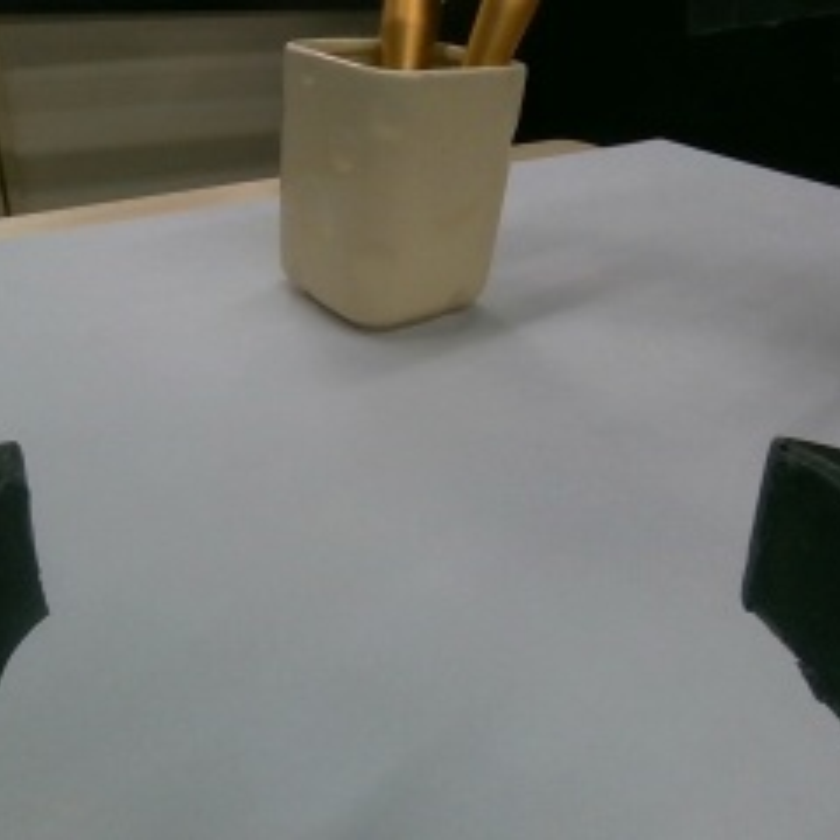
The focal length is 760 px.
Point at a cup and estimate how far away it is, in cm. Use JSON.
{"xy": [393, 155], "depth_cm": 28.8}
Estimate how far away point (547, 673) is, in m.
0.188
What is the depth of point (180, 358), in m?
0.310
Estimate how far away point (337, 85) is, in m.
0.290
